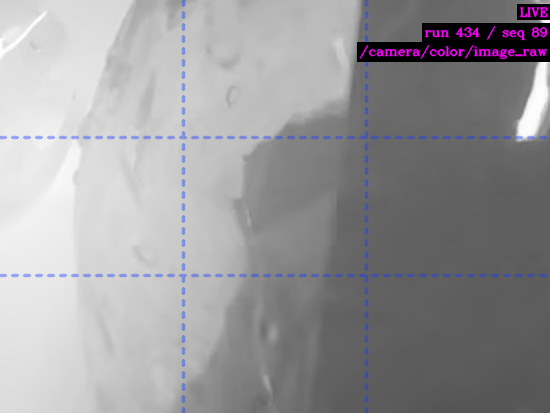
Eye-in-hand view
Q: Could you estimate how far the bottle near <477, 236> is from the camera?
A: ~6.1cm
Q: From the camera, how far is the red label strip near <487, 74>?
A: ~6.0cm
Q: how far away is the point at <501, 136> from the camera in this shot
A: ~6.0cm
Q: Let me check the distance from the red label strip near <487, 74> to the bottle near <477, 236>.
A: ~1.3cm
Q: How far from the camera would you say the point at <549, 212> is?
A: ~6.0cm
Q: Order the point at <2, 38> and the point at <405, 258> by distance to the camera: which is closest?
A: the point at <405, 258>
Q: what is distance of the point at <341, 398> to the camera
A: ~6.4cm
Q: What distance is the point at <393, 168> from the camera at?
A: ~6.2cm
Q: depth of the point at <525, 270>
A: ~6.0cm
